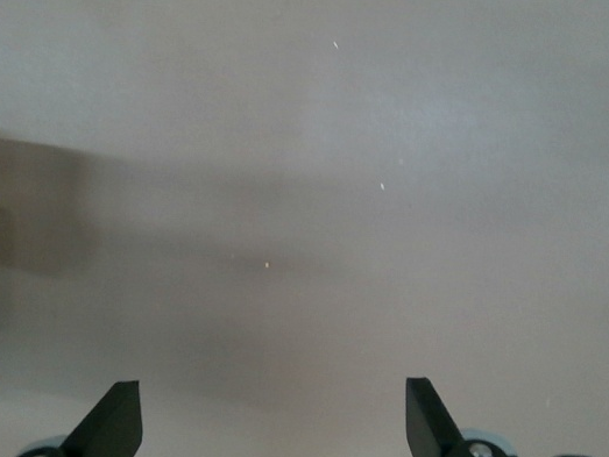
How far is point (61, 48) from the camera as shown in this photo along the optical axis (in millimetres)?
551

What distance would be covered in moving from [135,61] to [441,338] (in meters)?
0.507

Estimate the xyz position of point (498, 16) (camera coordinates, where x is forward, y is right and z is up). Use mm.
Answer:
(490, 214, 233)

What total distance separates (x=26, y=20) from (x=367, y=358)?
0.601 meters

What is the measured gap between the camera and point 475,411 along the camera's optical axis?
0.567 metres

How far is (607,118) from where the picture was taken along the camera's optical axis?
0.495m

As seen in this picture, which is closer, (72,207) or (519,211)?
(519,211)

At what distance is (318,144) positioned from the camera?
0.536m

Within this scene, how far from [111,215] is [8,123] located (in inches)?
7.03

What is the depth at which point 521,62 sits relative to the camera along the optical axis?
0.496m

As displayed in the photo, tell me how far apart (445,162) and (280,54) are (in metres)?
0.230

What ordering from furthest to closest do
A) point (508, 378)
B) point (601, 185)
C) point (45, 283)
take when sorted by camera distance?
point (45, 283) > point (508, 378) > point (601, 185)

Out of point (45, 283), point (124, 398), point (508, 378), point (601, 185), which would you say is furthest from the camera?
point (45, 283)

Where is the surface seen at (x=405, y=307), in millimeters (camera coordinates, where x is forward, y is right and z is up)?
(556, 124, -97)

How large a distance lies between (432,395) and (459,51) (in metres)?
0.463

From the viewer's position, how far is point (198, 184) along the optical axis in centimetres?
56.0

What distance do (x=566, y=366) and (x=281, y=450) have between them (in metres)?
0.378

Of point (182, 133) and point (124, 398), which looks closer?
point (124, 398)

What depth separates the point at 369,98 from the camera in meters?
0.520

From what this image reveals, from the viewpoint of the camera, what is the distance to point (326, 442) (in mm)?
597

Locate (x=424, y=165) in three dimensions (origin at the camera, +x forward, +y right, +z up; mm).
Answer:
(526, 140, 73)

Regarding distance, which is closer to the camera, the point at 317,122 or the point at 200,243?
the point at 317,122

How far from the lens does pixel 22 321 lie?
0.620 metres
